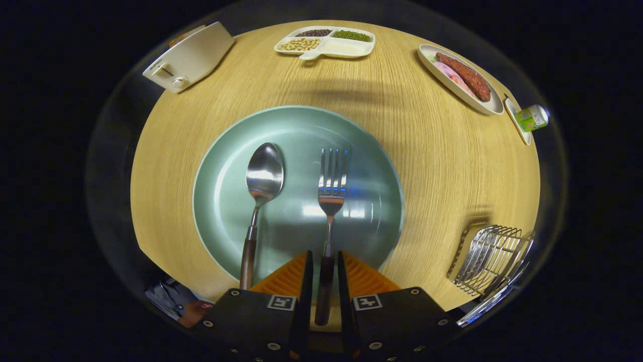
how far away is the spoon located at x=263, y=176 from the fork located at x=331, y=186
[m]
About 0.069 m

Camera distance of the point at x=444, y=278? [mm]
About 152 mm

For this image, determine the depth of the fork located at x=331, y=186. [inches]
About 6.1 in

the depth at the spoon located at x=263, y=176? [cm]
About 15.5 cm

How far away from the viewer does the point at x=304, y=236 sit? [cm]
About 16.0 cm

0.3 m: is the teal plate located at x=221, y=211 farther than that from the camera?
No

